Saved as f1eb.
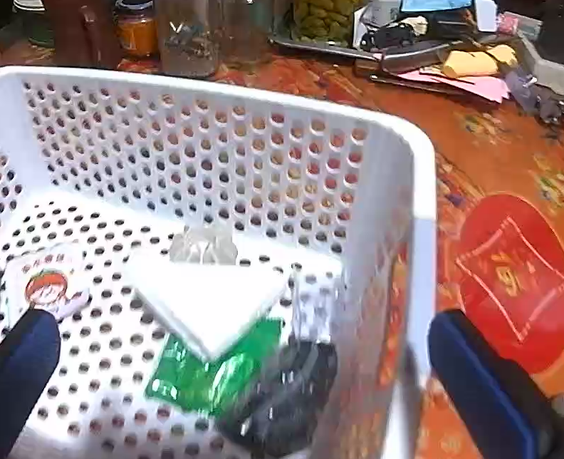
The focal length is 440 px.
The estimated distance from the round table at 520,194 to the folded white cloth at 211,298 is 307 mm.
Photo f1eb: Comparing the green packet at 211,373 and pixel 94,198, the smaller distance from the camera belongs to the green packet at 211,373.
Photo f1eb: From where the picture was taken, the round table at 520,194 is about 378 mm away.
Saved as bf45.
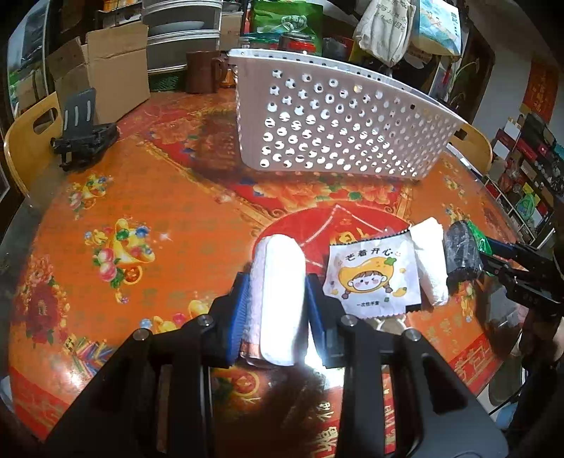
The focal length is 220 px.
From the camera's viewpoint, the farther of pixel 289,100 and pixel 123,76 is pixel 123,76.
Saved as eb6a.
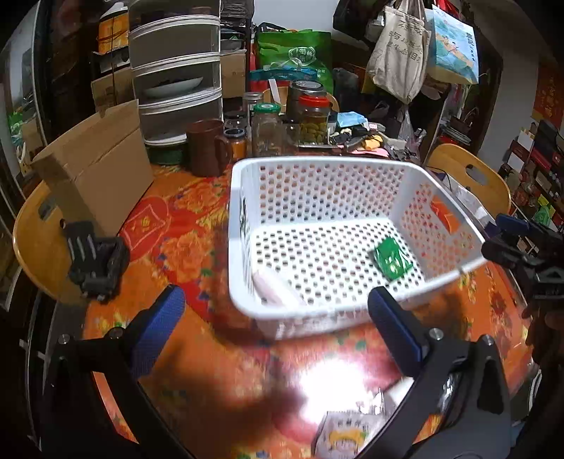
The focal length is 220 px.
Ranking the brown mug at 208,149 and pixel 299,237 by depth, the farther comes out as the brown mug at 208,149.
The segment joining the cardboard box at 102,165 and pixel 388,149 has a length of 832 mm.
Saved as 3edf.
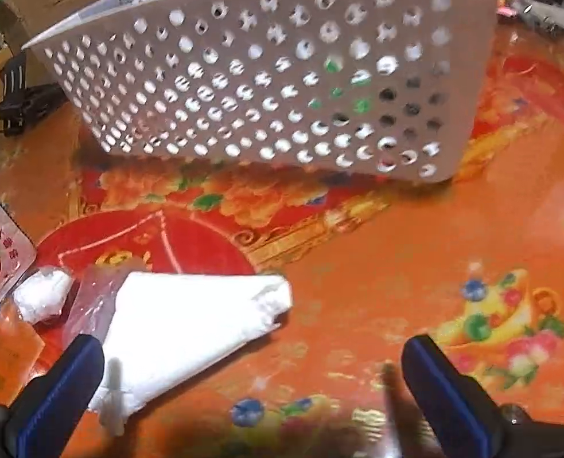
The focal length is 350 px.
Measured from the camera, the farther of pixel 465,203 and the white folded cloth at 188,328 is pixel 465,203.
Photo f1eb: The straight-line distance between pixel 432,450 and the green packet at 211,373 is 145 mm.
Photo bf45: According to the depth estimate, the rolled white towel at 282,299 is 107 mm from the camera.
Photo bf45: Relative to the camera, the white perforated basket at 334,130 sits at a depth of 206 mm.
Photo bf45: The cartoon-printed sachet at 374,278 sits 138 mm from the camera.
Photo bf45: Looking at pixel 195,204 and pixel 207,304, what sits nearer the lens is pixel 207,304.
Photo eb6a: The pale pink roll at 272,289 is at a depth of 287 mm.
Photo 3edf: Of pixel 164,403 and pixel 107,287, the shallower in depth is pixel 164,403.
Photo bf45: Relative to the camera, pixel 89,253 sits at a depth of 155 mm.
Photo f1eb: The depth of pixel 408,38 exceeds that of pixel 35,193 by 151 mm.
